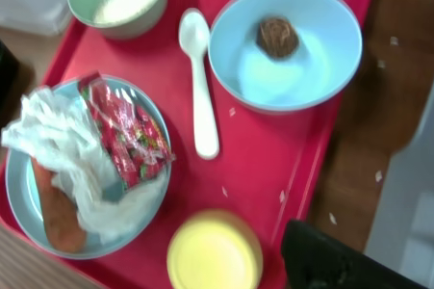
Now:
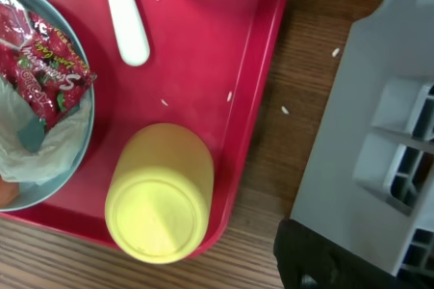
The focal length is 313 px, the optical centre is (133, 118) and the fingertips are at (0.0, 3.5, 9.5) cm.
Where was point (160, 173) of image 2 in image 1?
[219, 225]
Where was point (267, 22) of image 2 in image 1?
[316, 143]
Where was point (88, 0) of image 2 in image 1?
[178, 107]
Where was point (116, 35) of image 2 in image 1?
[195, 133]
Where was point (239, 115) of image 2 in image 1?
[289, 214]
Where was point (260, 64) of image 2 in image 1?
[309, 173]
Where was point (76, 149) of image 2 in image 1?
[145, 215]
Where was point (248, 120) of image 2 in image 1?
[298, 219]
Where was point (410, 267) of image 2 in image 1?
out of view
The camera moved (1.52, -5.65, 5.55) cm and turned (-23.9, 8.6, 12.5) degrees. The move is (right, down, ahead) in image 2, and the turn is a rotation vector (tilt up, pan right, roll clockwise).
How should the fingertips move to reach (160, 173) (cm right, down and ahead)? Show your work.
In image 1: (219, 225)
Lens distortion: small
Corrected for the turn = (219, 225) rotated by (23.9, -8.6, -12.5) degrees = (173, 76)
Disparity in y = 76 - 173 = -97 px
Pixels from centre = 76 - 118 = -42 px
Depth = (focal length * move down - pixels from centre * move ahead) / disparity = (313 * (-5.65) - (-42) * 5.55) / (-97) = (-1768.45 - (-233.1)) / (-97) = -1535.35 / (-97) = 15.8 cm
Right of the camera = (x - centre x) * depth / focal length = (160 - 133) * 15.8 / 313 = 1.4 cm
Down from the camera = (y - centre y) * depth / focal length = (173 - 118) * 15.8 / 313 = 2.8 cm
From the fingertips = (right, down, depth) - fingertips = (1.4, 2.8, 15.8) - (0.0, 3.5, 9.5) = (1.4, -0.7, 6.3) cm
Between the fingers? no
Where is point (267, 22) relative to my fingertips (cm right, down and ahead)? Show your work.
In image 1: (316, 143)
Lens distortion: small
Corrected for the turn = (316, 143) rotated by (23.9, -8.6, -12.5) degrees = (256, -25)
Disparity in y = -25 - 22 = -47 px
Pixels from centre = -25 - 118 = -143 px
Depth = (focal length * move down - pixels from centre * move ahead) / disparity = (313 * (-5.65) - (-143) * 5.55) / (-47) = (-1768.45 - (-793.65)) / (-47) = -974.8 / (-47) = 20.7 cm
Right of the camera = (x - centre x) * depth / focal length = (267 - 133) * 20.7 / 313 = 8.9 cm
Down from the camera = (y - centre y) * depth / focal length = (22 - 118) * 20.7 / 313 = -6.3 cm
From the fingertips = (right, down, depth) - fingertips = (8.9, -6.3, 20.7) - (0.0, 3.5, 9.5) = (8.9, -9.8, 11.2) cm
Between the fingers? no
